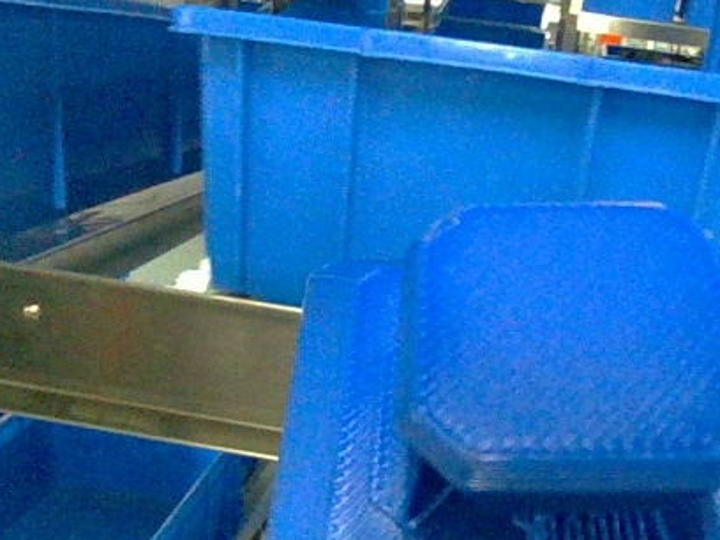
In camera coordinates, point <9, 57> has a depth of 51.0 cm.
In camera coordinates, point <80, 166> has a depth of 58.1 cm.
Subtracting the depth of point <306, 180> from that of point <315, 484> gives -36.7 cm.
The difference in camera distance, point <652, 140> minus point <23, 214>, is -14.7 cm.
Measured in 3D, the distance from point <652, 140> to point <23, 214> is 41.5 cm.
